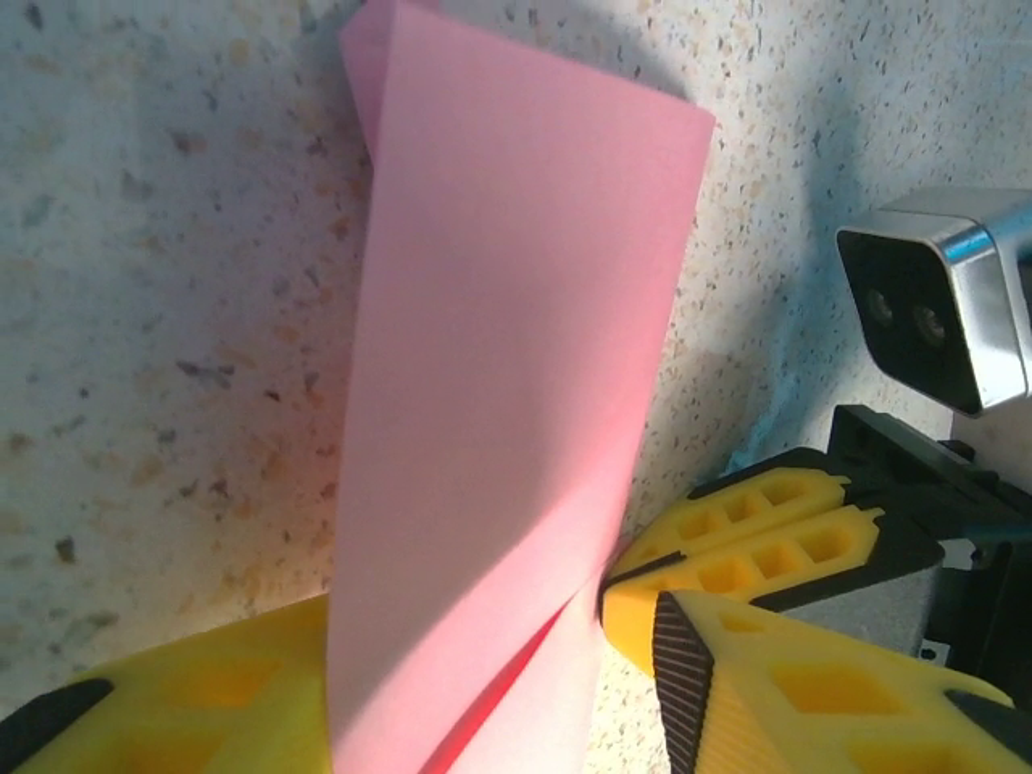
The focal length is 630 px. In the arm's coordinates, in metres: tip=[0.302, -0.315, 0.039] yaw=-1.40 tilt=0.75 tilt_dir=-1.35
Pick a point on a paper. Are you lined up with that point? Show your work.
Paper: pixel (536, 184)
Where the gripper would land, going straight down: (421, 531)
Gap right in the image ≈ 0.015 m
Gap up in the image ≈ 0.059 m
Image right, in the arm's axes = (cos(yaw), sin(yaw)) = (cos(-1.40), sin(-1.40)) = (0.170, -0.985)
Image up, in the arm's axes = (-sin(yaw), cos(yaw)) = (0.985, 0.170)
Move = gap right · image right + gap up · image up = 0.015 · (0.170, -0.985) + 0.059 · (0.985, 0.170) = (0.061, -0.005) m
Target = tip + move = (0.302, -0.315) + (0.061, -0.005) = (0.363, -0.320) m
Distance to move = √(0.061² + (-0.005)²) = 0.061 m
Lined up (within 0.02 m)? 0.061 ≥ 0.02, so no
